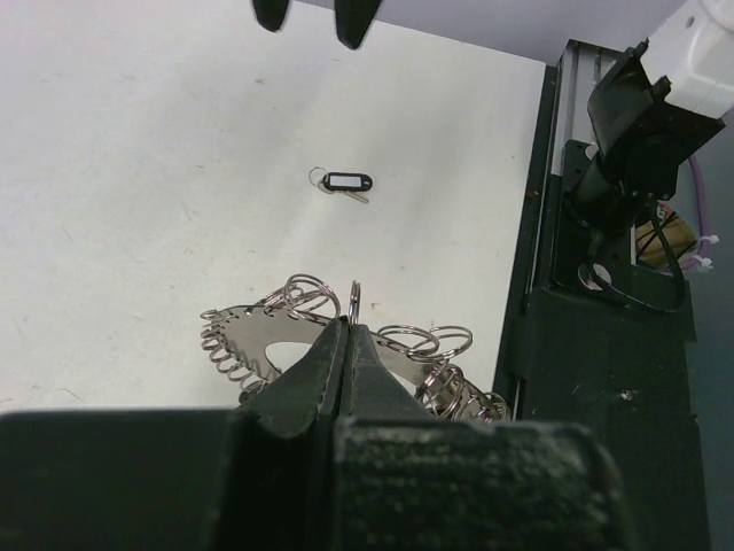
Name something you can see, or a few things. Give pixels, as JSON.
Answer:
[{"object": "keyring", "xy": [255, 335]}]

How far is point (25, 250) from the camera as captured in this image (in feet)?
1.226

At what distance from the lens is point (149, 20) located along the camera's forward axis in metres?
0.560

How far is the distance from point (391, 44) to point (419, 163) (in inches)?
8.35

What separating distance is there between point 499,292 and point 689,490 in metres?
0.194

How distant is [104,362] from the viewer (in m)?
0.330

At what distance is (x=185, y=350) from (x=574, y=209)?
0.367 meters

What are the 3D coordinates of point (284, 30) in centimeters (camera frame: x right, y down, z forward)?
(-10.1, -31.9, 57.0)

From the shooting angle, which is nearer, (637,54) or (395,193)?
(637,54)

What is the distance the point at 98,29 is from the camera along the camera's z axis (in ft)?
1.776

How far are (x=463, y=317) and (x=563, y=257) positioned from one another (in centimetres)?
11.5

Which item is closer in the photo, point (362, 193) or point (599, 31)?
point (362, 193)

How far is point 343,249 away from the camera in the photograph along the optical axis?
400 mm

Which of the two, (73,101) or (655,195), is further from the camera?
(73,101)

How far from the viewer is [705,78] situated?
0.938 feet

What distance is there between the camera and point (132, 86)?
1.613ft

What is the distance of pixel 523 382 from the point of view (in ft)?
1.152

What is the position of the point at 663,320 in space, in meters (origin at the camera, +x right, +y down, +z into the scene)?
(0.258, 0.035, 0.385)
